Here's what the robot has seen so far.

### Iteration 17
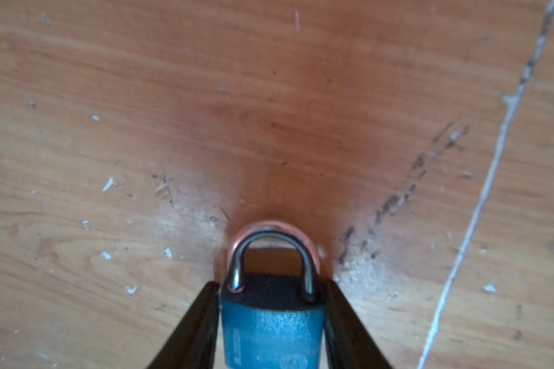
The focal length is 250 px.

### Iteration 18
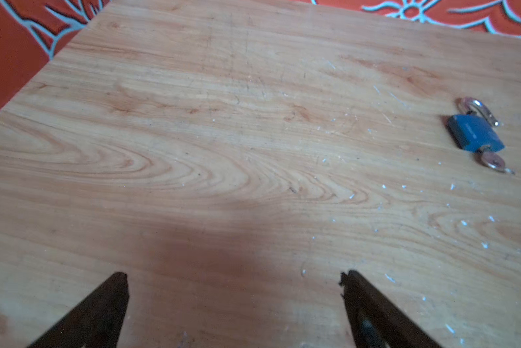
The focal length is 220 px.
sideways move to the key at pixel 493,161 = 251 millimeters to the right
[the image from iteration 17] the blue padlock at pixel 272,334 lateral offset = 2 millimeters to the right
